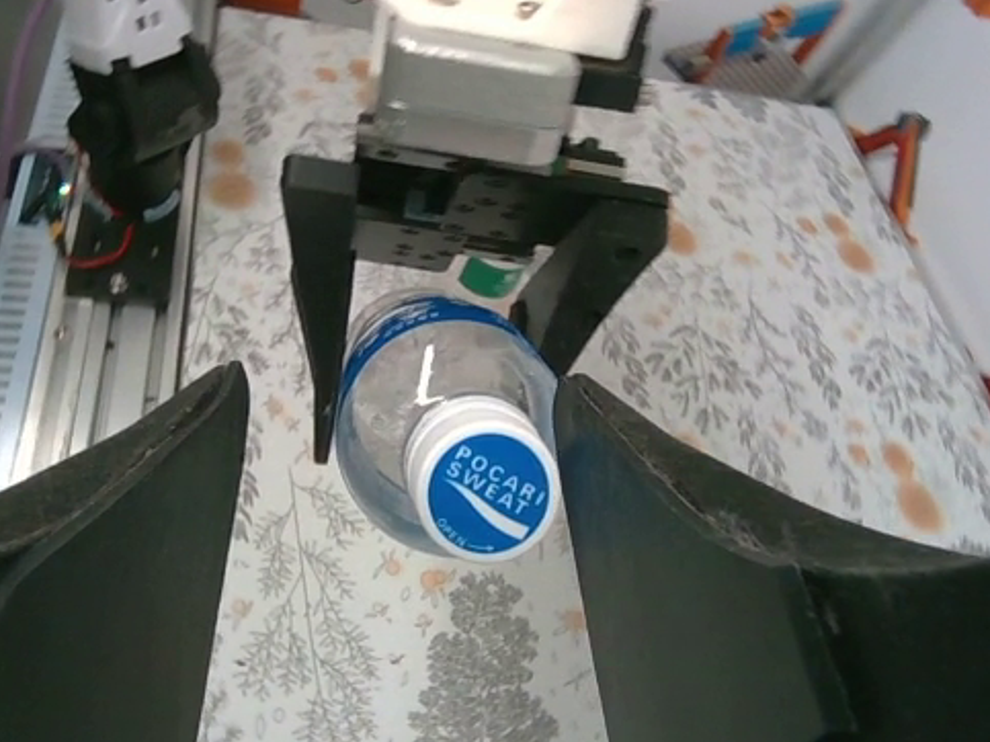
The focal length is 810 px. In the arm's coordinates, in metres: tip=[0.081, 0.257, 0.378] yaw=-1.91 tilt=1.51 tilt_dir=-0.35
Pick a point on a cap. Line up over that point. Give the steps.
Cap: pixel (480, 468)
Going straight down, the gripper lands at: (228, 714)
Gap right in the image: about 0.020 m
Gap up in the image: about -0.007 m, ignoring height (the point only appears above the landing spot because of the viewpoint)
Image right, in the arm's axes = (cos(yaw), sin(yaw)) = (cos(-1.91), sin(-1.91)) = (-0.333, -0.943)
Image up, in the arm's axes = (-sin(yaw), cos(yaw)) = (0.943, -0.333)
Move = gap right * image right + gap up * image up = 0.020 * (-0.333, -0.943) + (-0.007) * (0.943, -0.333) = (-0.013, -0.017) m
New position = tip + move = (0.081, 0.257) + (-0.013, -0.017) = (0.068, 0.240) m
Distance to move = sqrt((-0.013)^2 + (-0.017)^2) = 0.021 m
Lined up already (within 0.02 m)? 0.021 >= 0.02, so no
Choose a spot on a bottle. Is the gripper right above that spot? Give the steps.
Bottle: pixel (443, 441)
Going straight down, the gripper lands at: (228, 714)
Gap right in the image: about 0.013 m
Gap up in the image: about -0.003 m
Image right, in the arm's axes = (cos(yaw), sin(yaw)) = (cos(-1.91), sin(-1.91)) = (-0.333, -0.943)
Image up, in the arm's axes = (-sin(yaw), cos(yaw)) = (0.943, -0.333)
Move = gap right * image right + gap up * image up = 0.013 * (-0.333, -0.943) + (-0.003) * (0.943, -0.333) = (-0.007, -0.011) m
New position = tip + move = (0.081, 0.257) + (-0.007, -0.011) = (0.074, 0.246) m
Distance to move = sqrt((-0.007)^2 + (-0.011)^2) = 0.013 m
Lined up (within 0.02 m)? 0.013 < 0.02, so yes
